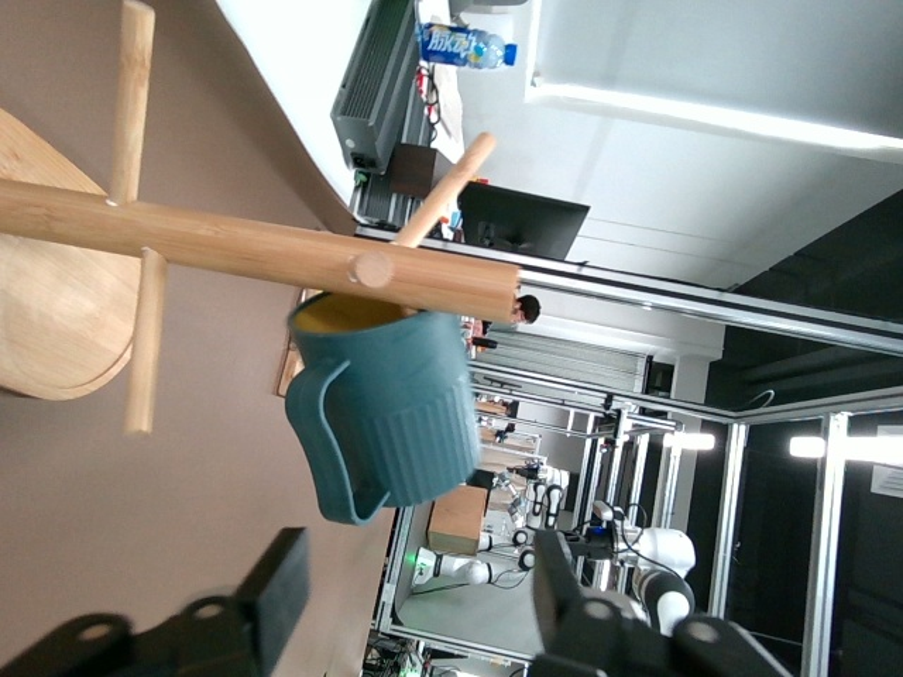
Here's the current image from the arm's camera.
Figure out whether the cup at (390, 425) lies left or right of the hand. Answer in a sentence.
Measured against the claw, the cup at (390, 425) lies left.

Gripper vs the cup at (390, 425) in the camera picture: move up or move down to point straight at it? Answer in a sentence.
As shown by the wrist cam, the gripper reaches the cup at (390, 425) in aim by moving up.

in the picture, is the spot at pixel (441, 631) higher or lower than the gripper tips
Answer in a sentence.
In the picture, the spot at pixel (441, 631) appears lower than the gripper tips.

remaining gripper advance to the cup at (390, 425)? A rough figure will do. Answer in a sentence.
Counting only the direction the gripper points, the cup at (390, 425) is ahead of the jaw tips by 6 centimetres.

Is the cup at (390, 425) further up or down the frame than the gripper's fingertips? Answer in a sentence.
In the frame, the cup at (390, 425) appears further up.

